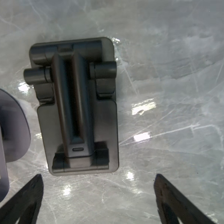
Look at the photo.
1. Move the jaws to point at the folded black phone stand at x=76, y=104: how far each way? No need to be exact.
left: 2 cm and up: 5 cm
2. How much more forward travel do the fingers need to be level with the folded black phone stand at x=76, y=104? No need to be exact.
~3 cm
